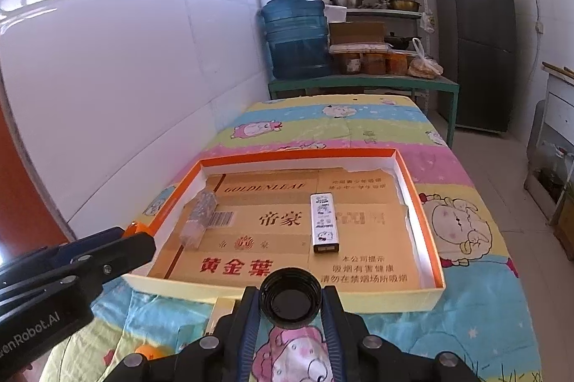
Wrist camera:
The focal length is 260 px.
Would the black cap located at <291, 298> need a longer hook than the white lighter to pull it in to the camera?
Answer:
no
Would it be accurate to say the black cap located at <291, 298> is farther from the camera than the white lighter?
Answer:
no
